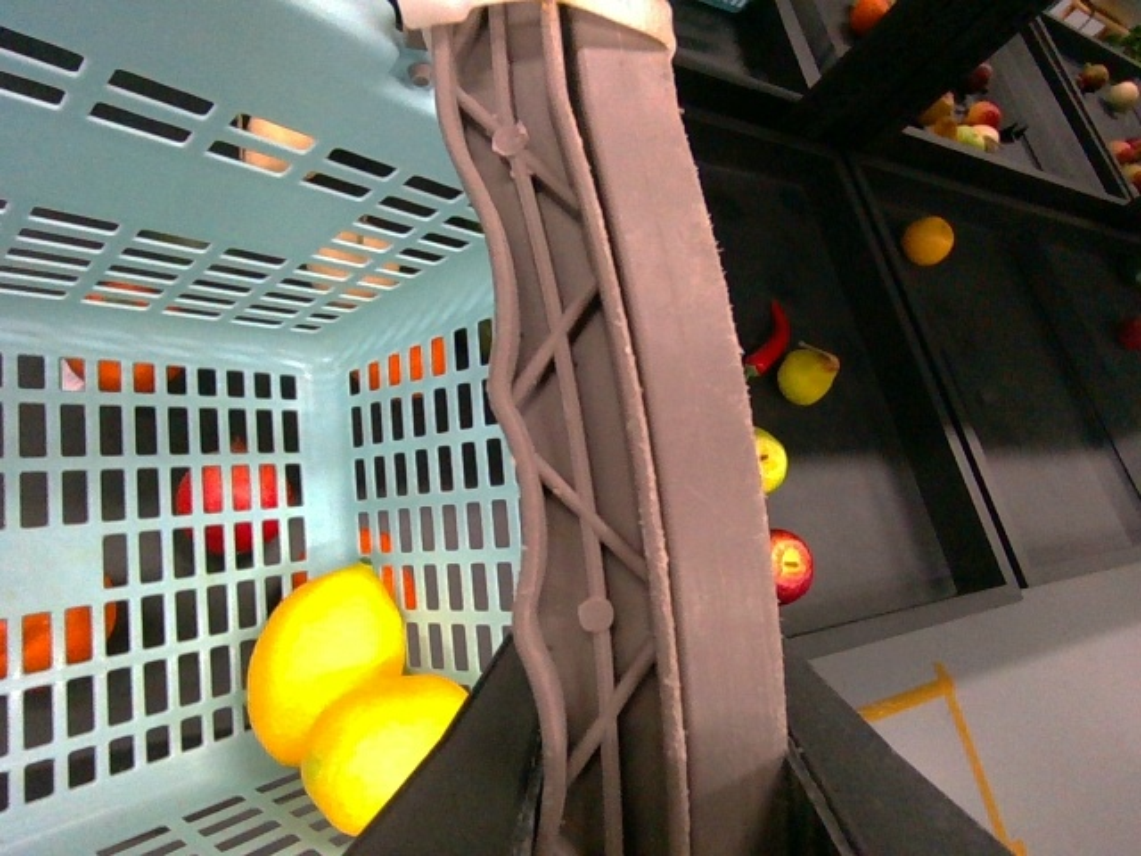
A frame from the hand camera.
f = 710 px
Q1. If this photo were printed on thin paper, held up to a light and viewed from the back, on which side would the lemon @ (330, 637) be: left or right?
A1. Right

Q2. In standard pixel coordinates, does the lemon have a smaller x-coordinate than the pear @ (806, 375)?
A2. Yes

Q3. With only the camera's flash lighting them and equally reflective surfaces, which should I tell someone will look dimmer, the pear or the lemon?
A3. The pear

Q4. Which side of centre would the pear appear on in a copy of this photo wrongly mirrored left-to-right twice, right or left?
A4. Right

